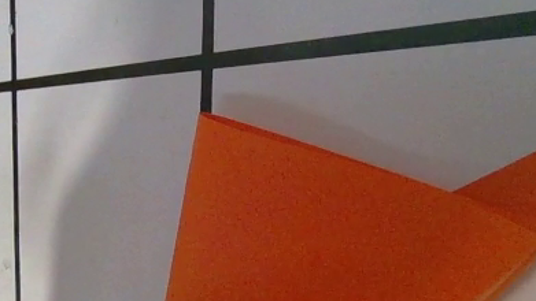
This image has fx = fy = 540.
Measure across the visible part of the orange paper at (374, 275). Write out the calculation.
True size ~ 6.9 cm
Opposite edges: (176, 249), (499, 292)
Size in pixels = sqrt((499 - 176)**2 + (292 - 249)**2) = 326 px
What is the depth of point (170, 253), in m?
0.151
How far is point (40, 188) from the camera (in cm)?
19.6
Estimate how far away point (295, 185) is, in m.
0.110
